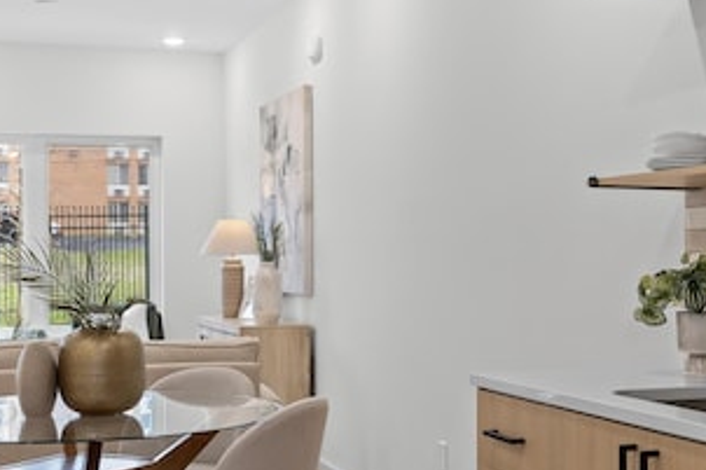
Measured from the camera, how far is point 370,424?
5880 millimetres

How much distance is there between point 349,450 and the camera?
6.21 meters

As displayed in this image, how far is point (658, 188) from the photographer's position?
10.2ft

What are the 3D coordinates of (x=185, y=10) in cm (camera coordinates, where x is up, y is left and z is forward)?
(131, 97, 763)

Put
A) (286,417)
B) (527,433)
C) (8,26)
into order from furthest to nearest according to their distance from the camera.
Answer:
(8,26), (286,417), (527,433)

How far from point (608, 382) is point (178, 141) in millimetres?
6651

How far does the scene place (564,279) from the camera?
3.96 meters

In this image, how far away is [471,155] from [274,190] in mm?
2937

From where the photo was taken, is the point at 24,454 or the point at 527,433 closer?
the point at 527,433

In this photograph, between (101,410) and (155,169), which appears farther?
(155,169)

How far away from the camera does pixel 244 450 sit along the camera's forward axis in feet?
10.6

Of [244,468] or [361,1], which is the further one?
[361,1]

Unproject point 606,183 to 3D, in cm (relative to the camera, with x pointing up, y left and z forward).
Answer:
(12, -60, 299)

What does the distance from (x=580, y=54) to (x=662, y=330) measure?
3.14ft

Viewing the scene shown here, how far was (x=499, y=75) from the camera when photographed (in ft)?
14.7

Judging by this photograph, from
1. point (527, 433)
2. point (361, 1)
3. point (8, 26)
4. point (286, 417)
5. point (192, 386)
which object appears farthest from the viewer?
point (8, 26)

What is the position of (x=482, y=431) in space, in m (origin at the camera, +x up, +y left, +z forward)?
(-0.47, -0.31, 3.01)

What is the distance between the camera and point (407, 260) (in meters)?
5.37

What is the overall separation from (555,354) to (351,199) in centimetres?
229

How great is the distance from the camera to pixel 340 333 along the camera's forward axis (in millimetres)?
6340

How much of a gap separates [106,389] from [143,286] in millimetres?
5818

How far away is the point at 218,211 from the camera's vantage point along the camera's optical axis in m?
9.17

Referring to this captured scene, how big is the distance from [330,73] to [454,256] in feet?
6.21
